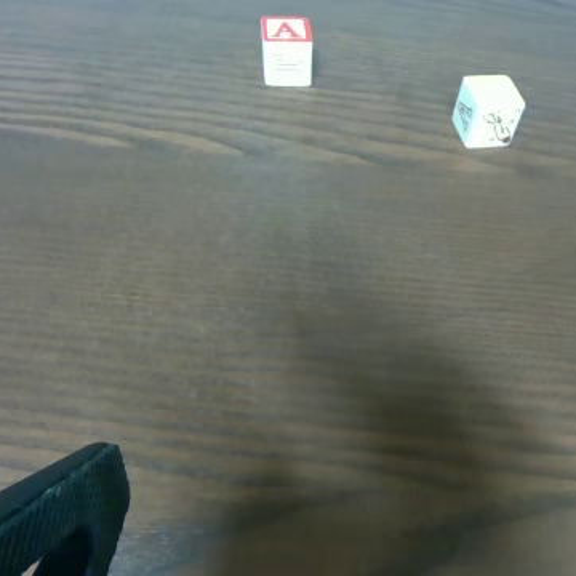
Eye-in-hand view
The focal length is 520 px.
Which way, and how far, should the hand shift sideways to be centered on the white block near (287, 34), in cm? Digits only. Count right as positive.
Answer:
-4
